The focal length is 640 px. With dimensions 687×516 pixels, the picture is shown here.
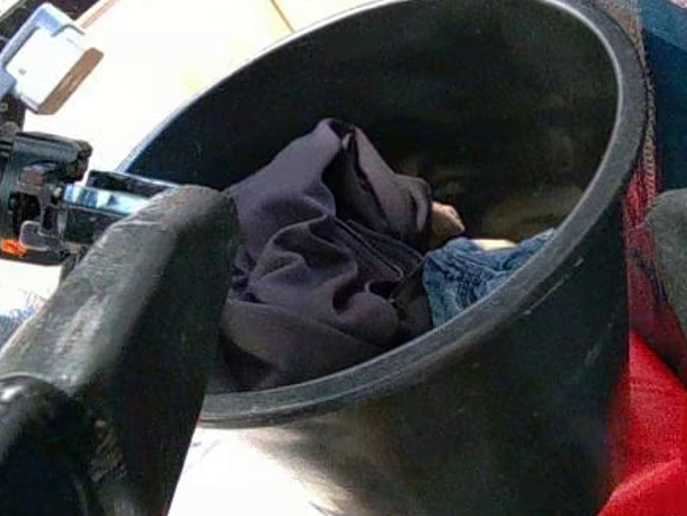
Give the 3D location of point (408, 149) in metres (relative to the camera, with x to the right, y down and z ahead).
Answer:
(0.051, -0.086, 0.495)

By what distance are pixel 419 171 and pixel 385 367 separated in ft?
1.051

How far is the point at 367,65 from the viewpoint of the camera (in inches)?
17.92

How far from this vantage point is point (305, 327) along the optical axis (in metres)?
0.314

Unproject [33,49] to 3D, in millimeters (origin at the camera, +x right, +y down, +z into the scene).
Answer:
(-128, -86, 255)

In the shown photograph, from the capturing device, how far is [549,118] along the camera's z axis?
0.393 metres

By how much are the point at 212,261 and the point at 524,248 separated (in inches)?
12.96

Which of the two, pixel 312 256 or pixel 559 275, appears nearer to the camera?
pixel 559 275

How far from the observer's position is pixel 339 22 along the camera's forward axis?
43.7cm

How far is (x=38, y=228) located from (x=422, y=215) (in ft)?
0.858

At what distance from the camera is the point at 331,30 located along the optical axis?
1.450 feet

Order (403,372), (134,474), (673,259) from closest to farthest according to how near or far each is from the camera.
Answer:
(134,474)
(673,259)
(403,372)

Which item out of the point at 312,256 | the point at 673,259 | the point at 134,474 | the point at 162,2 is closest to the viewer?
the point at 134,474

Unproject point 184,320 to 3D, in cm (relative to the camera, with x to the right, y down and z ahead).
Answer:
(-1.9, 0.7, 7.6)

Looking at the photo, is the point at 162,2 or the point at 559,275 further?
the point at 162,2

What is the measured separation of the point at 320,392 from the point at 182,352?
0.464ft

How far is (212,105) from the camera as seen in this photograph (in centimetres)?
45.6

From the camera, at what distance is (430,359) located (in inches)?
7.99

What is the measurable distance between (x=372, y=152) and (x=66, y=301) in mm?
383

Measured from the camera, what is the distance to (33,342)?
62 mm

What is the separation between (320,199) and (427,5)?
0.478 ft

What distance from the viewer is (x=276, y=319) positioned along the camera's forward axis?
30.9 centimetres

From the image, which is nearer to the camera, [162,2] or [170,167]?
[170,167]
